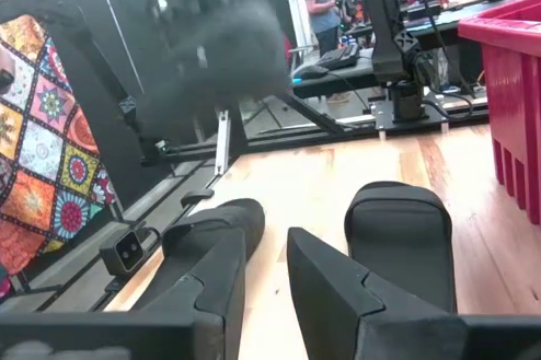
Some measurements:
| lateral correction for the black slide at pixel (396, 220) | right 15.2 cm |
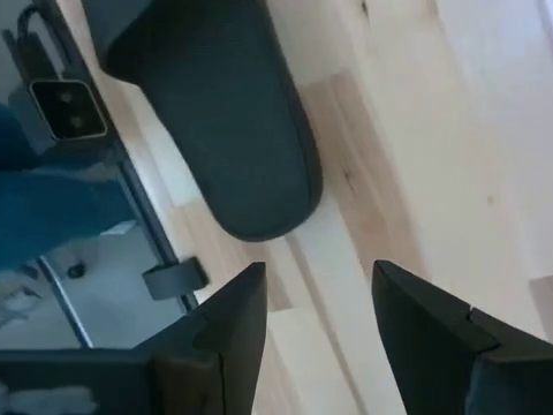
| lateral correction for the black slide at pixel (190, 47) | left 6.4 cm |
